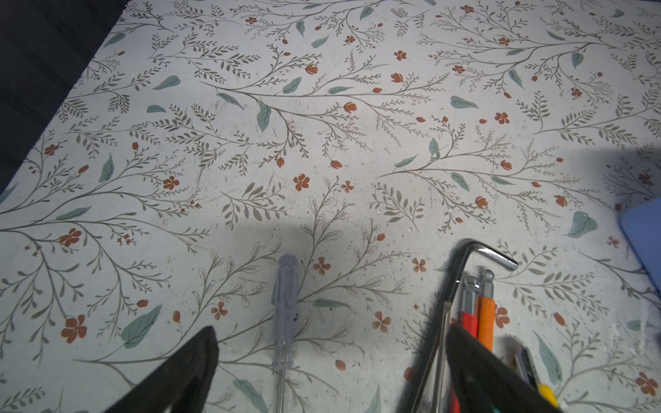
> From the tips of the fingers, how far is it to the screwdriver located at (285, 300)?
I estimate 9.0 cm.
